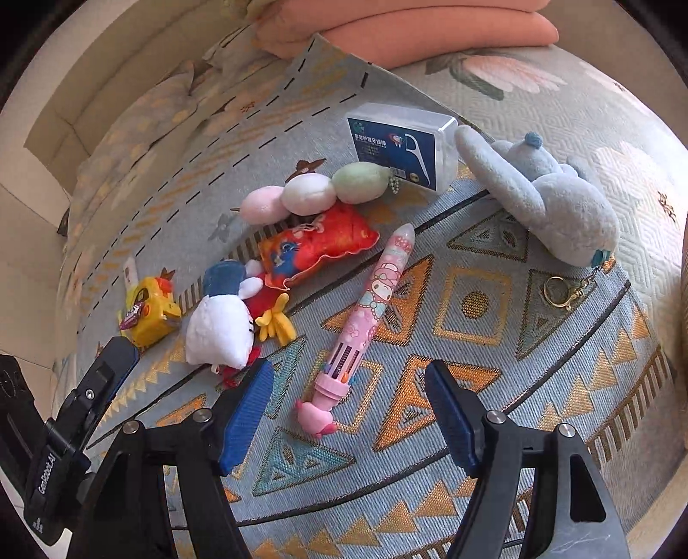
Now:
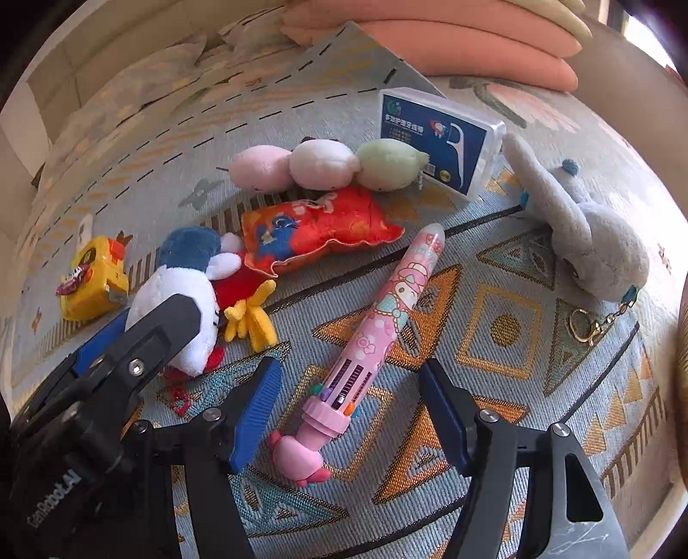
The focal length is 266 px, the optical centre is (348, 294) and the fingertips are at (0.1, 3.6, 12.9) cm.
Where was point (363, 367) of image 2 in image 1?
[351, 347]
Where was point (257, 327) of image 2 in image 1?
[280, 328]
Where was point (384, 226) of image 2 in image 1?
[364, 235]
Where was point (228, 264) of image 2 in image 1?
[253, 285]
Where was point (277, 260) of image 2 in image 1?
[286, 278]
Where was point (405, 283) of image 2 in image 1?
[379, 281]
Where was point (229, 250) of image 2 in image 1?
[252, 275]
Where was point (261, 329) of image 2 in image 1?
[283, 329]
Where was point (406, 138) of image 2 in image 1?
[375, 151]
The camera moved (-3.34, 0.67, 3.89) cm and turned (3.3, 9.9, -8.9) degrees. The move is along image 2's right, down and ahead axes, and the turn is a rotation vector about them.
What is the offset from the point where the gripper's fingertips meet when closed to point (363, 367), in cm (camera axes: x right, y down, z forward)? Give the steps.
Match in image 1: (351, 347)
Lens distortion: small
Without the rotation = (351, 347) rotated by (-3.3, -9.9, 8.9) degrees = (295, 360)
Disparity in x = 295 - 363 = -68 px
Pixels from centre = 295 - 348 = -53 px
Depth = (focal length × move right - pixels from centre × move ahead) / disparity = (266 × (-3.34) - (-53) × 3.89) / (-68) = (-888.44 - (-206.17)) / (-68) = -682.27 / (-68) = 10.0 cm
Right of the camera = (x - centre x) × depth / focal length = (363 - 348) × 10.0 / 266 = 0.6 cm
Down from the camera = (y - centre y) × depth / focal length = (367 - 294) × 10.0 / 266 = 2.7 cm
Offset = (right, down, depth) - fingertips = (0.6, 2.7, 10.0) - (0.1, 3.6, 12.9) = (0.5, -0.9, -2.9) cm
Would closing now pinch that exact spot? maybe
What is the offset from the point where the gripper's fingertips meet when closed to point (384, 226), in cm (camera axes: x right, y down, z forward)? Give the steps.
Match in image 1: (364, 235)
Lens distortion: small
Without the rotation = (364, 235) rotated by (-3.3, -9.9, 8.9) degrees = (326, 250)
Disparity in x = 326 - 384 = -58 px
Pixels from centre = 326 - 348 = -22 px
Depth = (focal length × move right - pixels from centre × move ahead) / disparity = (266 × (-3.34) - (-22) × 3.89) / (-58) = (-888.44 - (-85.58)) / (-58) = -802.86 / (-58) = 13.8 cm
Right of the camera = (x - centre x) × depth / focal length = (384 - 348) × 13.8 / 266 = 1.9 cm
Down from the camera = (y - centre y) × depth / focal length = (226 - 294) × 13.8 / 266 = -3.5 cm
Offset = (right, down, depth) - fingertips = (1.9, -3.5, 13.8) - (0.1, 3.6, 12.9) = (1.8, -7.1, 0.9) cm
Would closing now pinch that exact spot? no
